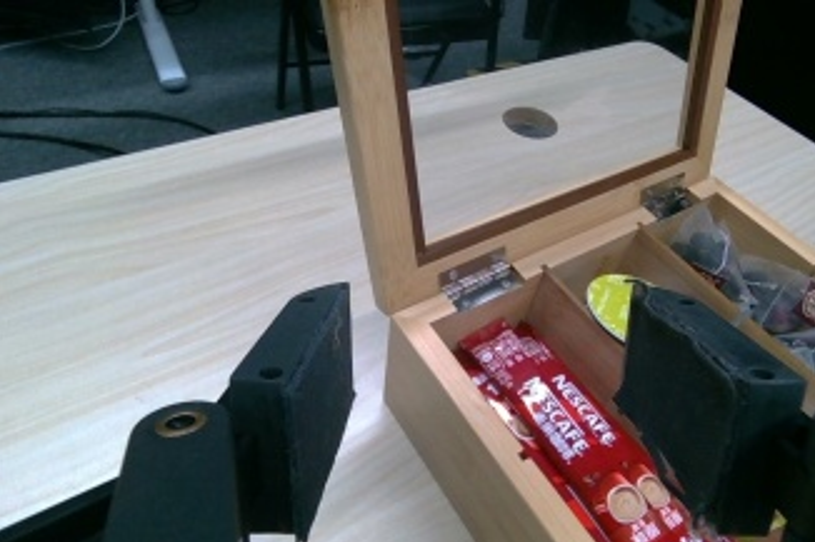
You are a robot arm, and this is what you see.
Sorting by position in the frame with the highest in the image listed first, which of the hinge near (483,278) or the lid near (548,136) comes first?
The lid.
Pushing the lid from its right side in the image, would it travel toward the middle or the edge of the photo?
The middle.
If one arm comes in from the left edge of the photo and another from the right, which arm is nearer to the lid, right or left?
Right.
